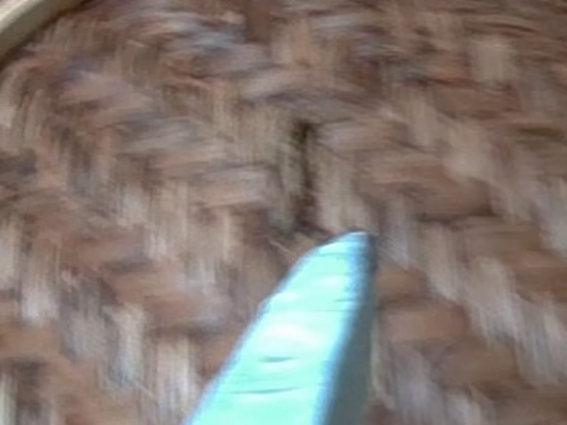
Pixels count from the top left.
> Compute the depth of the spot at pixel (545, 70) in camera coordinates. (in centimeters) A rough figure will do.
around 31 centimeters
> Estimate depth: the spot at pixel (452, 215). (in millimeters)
around 289 millimeters
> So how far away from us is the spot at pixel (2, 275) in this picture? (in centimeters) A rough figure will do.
around 33 centimeters
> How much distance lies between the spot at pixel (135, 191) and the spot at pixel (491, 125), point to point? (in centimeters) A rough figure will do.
around 12 centimeters
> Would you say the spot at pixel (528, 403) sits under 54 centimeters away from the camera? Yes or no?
yes
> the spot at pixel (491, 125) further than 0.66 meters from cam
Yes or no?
no
